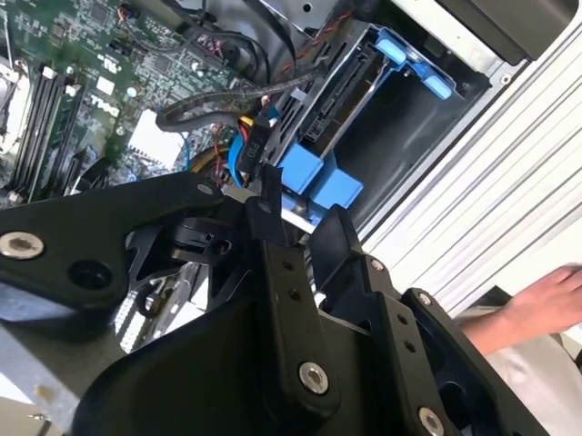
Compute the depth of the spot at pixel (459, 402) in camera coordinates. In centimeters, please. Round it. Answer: 10 centimeters
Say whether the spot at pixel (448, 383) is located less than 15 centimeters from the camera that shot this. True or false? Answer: True
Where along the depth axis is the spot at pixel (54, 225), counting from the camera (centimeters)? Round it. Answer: 7 centimeters
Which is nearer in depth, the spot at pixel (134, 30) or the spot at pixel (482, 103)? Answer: The spot at pixel (482, 103)
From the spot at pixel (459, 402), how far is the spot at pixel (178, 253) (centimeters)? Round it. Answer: 9 centimeters
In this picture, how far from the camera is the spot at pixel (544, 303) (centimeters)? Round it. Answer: 60 centimeters
